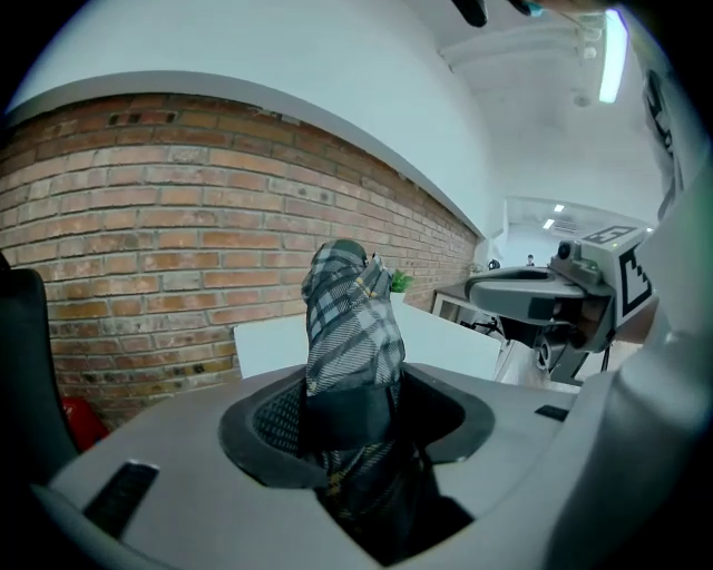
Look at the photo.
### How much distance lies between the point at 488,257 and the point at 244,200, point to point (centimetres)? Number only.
292.2

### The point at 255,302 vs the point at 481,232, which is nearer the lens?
point at 255,302

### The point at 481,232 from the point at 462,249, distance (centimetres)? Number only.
38.4

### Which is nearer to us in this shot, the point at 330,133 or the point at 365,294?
point at 365,294

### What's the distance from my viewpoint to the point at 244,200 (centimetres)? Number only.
42.9

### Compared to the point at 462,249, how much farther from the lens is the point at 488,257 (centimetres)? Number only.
33.1

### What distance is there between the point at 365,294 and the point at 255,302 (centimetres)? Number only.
57.0

